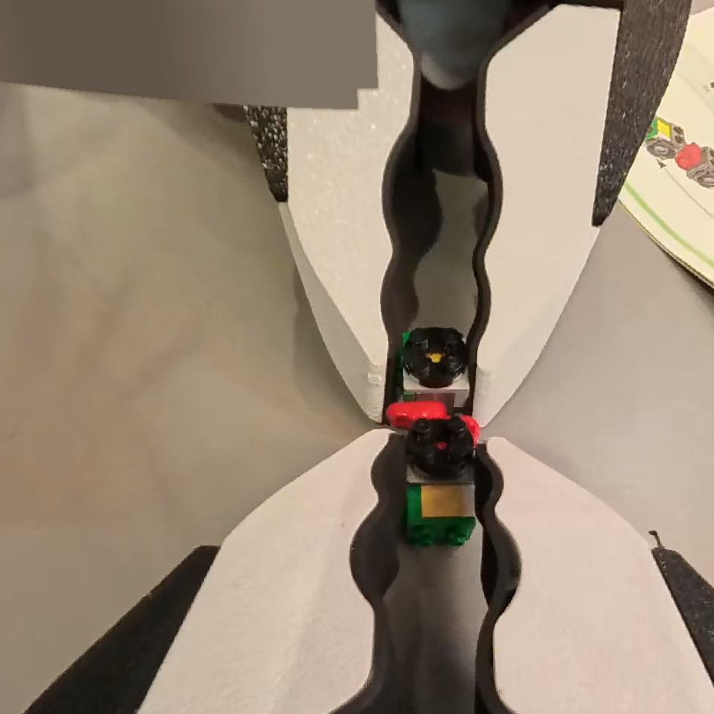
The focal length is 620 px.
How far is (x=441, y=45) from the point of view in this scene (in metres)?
0.166

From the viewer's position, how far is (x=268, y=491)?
0.157 metres

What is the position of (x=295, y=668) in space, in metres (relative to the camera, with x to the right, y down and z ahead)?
(-0.007, 0.038, 0.070)

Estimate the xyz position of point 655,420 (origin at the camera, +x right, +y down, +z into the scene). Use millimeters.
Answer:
(86, 18, 169)

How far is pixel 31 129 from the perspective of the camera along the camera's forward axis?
22.0 cm

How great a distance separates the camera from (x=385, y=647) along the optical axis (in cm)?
7.1

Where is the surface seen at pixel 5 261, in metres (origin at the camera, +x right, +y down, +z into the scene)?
(-0.094, -0.023, 0.194)

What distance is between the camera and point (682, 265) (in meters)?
0.200

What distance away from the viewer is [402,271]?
0.641ft

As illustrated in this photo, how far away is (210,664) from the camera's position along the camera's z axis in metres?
0.072

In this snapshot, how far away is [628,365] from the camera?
179mm

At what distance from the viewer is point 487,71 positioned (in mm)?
141
